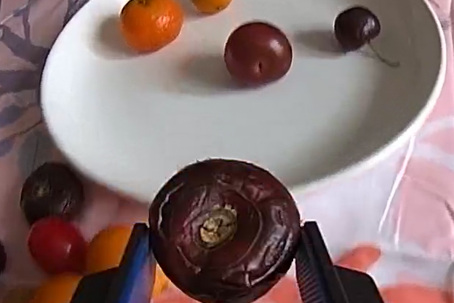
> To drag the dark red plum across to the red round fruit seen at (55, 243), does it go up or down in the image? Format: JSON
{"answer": "down"}
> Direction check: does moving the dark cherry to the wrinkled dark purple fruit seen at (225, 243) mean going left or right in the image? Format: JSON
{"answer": "left"}
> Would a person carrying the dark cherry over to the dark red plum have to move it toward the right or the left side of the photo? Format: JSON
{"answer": "left"}
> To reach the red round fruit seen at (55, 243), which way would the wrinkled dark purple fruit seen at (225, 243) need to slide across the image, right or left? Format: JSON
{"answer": "left"}
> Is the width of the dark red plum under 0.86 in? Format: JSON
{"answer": false}
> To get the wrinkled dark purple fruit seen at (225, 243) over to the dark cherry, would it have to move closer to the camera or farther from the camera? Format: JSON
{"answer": "farther"}
